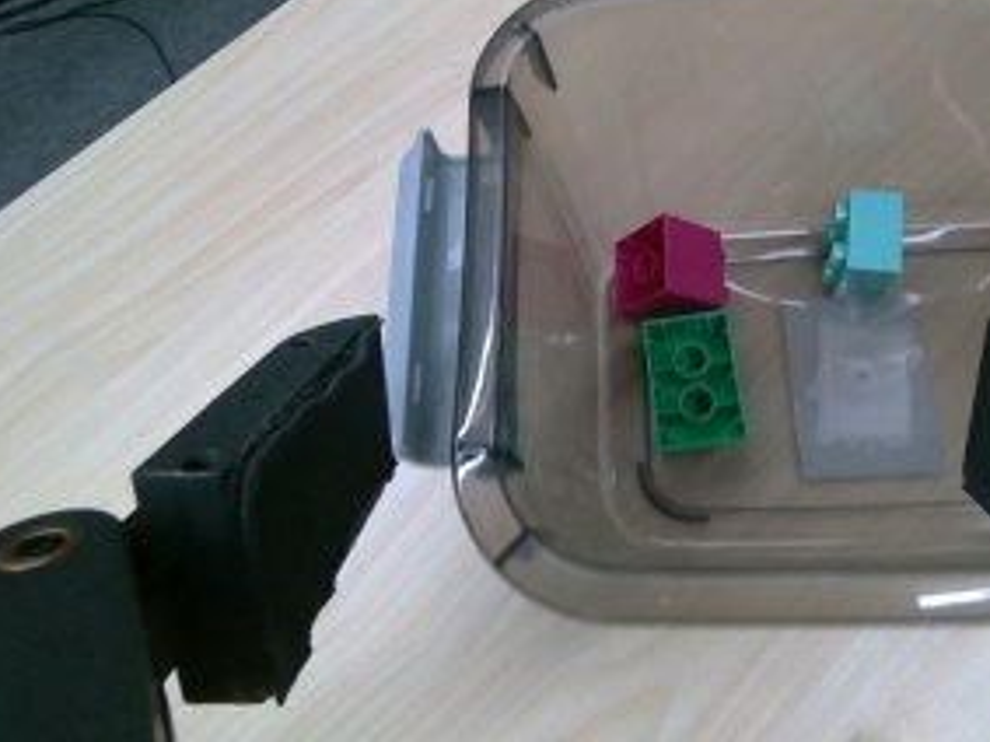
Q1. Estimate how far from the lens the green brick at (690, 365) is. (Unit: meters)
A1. 0.279

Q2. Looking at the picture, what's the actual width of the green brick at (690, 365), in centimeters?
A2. 3.4

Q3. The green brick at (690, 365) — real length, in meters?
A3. 0.048

